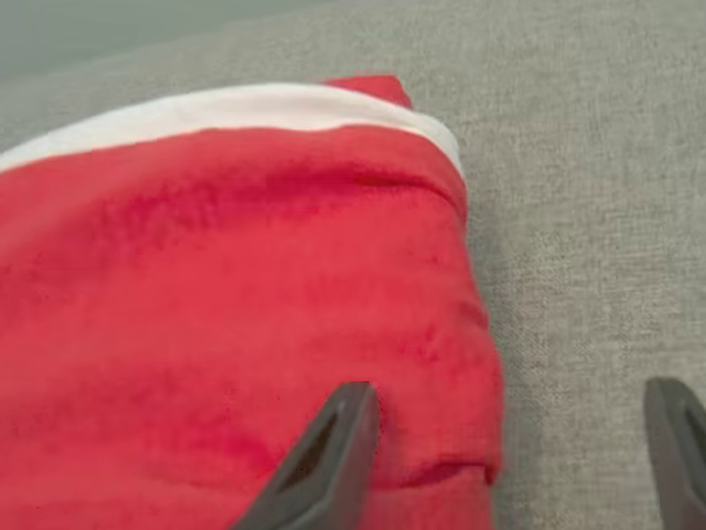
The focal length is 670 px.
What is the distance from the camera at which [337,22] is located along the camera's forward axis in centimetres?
20.4

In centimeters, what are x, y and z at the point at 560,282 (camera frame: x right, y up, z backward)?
(4.0, -0.3, -12.7)

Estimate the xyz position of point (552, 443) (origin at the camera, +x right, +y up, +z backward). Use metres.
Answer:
(0.034, -0.031, -0.110)

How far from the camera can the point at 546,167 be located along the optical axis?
145 millimetres

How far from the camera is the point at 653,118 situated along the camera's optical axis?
0.140 metres

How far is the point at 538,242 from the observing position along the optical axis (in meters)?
0.134

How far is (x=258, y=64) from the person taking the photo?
0.677 ft

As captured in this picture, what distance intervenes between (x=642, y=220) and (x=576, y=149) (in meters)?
0.025

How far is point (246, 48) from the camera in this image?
0.695ft

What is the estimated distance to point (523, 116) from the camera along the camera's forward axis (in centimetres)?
15.6

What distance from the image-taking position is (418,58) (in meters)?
0.182

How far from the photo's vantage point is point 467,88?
0.553ft

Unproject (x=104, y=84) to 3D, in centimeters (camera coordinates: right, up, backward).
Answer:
(-7.5, 5.5, -23.1)
